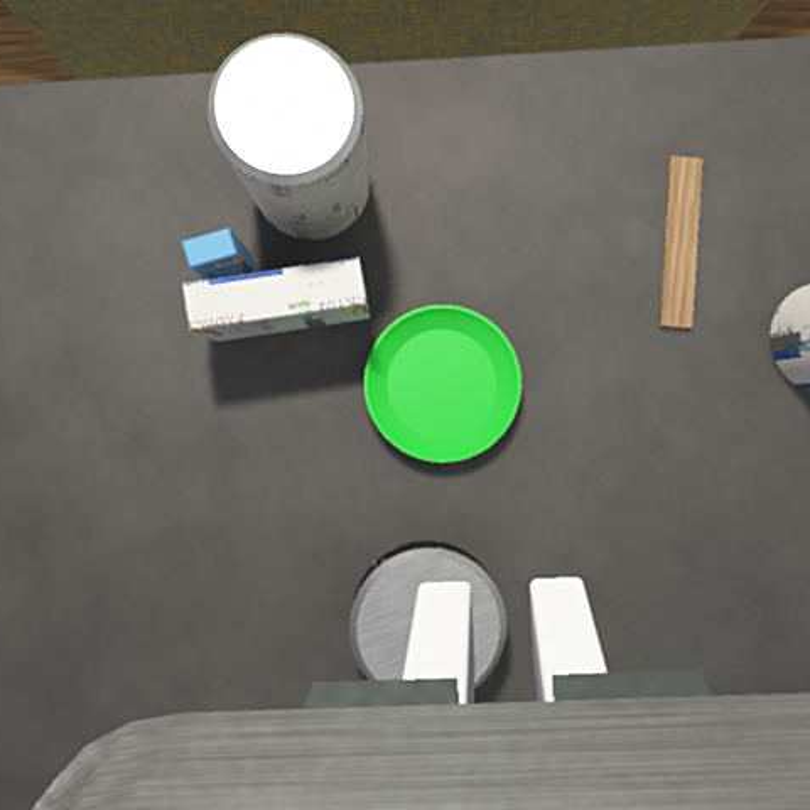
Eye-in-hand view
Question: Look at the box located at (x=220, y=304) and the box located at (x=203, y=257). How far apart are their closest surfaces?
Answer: 6 mm

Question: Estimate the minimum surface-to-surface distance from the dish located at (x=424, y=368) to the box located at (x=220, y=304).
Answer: 12 mm

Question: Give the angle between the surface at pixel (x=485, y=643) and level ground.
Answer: 0 degrees

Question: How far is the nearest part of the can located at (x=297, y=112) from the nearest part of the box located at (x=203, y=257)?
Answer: 20 mm

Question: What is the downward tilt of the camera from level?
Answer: 89 degrees

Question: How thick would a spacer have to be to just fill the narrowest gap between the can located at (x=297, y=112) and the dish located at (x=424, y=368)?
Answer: 60 mm

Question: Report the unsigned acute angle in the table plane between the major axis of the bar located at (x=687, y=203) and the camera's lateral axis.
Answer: 86 degrees

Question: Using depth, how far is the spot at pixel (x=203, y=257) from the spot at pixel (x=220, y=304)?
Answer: 24 mm

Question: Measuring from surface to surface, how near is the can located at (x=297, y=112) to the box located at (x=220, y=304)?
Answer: 25 mm

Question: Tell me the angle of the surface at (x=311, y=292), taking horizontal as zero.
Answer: 0 degrees

